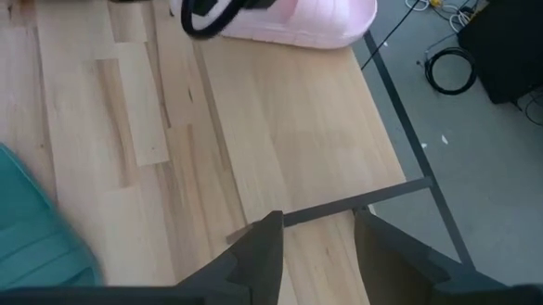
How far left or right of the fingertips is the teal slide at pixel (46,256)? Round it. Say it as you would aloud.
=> left twenty-six centimetres
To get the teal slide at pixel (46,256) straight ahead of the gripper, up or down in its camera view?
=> down
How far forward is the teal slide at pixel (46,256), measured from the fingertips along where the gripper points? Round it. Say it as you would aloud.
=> fifteen centimetres
